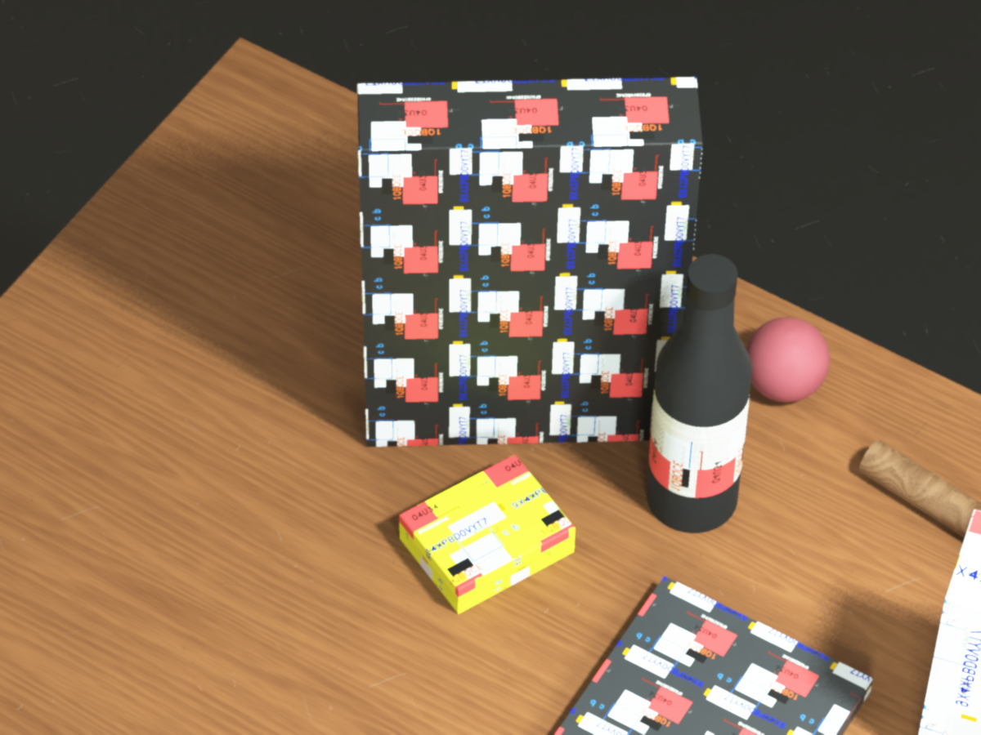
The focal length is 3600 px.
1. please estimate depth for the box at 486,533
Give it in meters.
roughly 2.30m
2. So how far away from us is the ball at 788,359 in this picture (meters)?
roughly 2.36m
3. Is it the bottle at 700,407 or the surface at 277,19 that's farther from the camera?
the surface at 277,19
